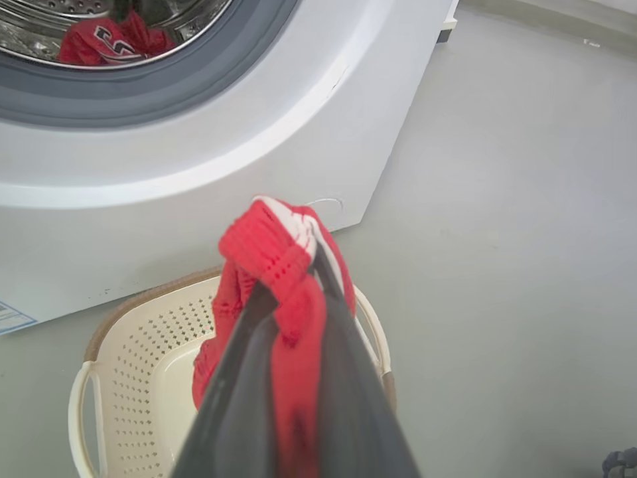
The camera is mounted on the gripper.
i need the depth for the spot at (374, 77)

0.331 meters

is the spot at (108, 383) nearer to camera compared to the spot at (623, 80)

yes

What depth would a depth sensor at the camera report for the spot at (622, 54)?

1.188 meters

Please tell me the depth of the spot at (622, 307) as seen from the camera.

0.591 meters

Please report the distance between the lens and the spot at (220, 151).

0.349 meters

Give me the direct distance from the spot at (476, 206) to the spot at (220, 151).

0.562 meters

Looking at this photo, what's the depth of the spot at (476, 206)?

0.697 meters

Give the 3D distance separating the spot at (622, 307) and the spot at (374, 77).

0.624 meters

